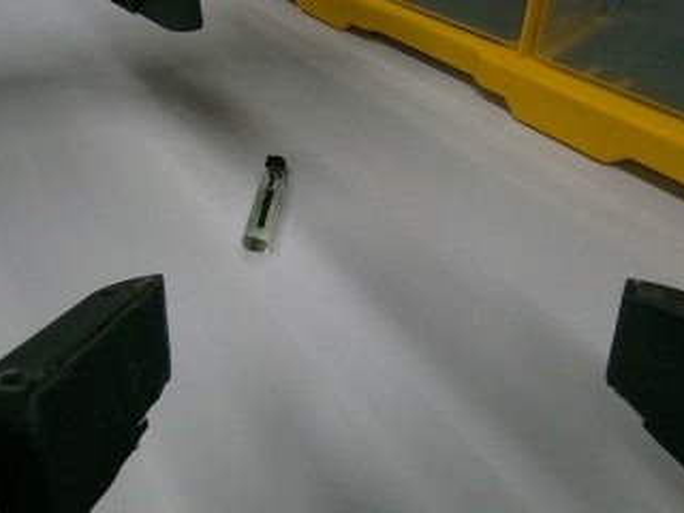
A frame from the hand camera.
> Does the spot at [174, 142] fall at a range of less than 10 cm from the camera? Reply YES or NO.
NO
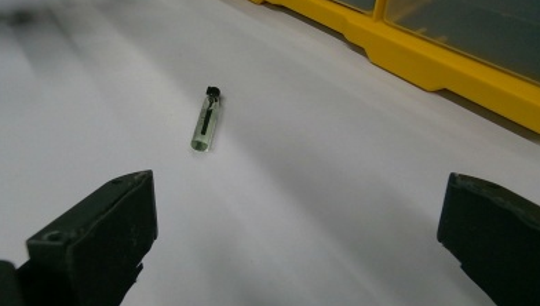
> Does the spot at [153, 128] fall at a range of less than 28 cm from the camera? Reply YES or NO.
YES
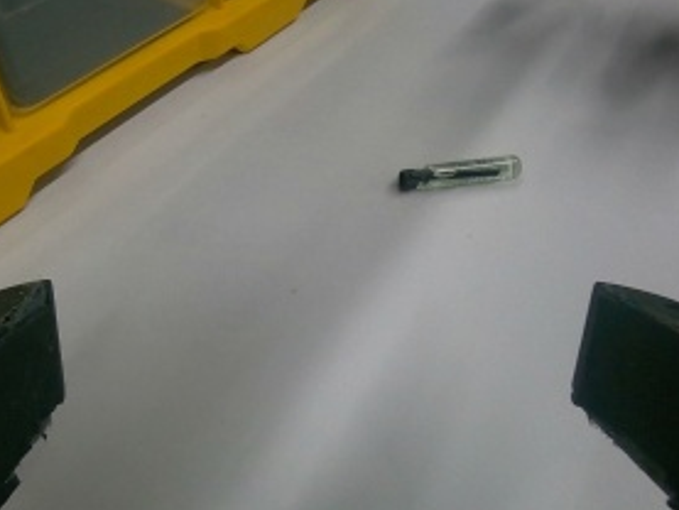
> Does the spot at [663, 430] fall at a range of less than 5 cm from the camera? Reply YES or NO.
NO
